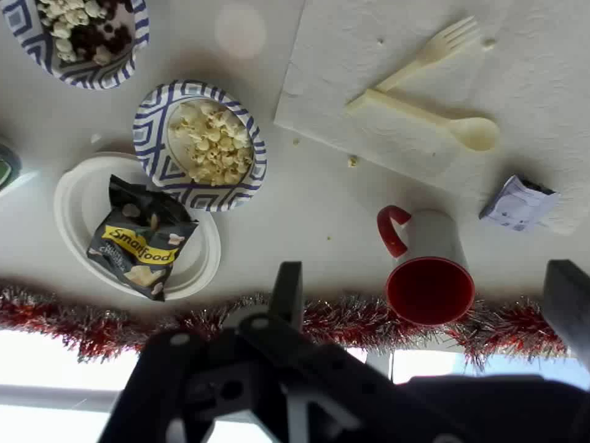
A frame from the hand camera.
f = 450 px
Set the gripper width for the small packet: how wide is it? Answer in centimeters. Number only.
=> 6.1
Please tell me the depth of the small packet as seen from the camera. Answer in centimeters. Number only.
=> 49.5
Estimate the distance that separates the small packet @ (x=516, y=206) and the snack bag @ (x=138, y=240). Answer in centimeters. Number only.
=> 44.9
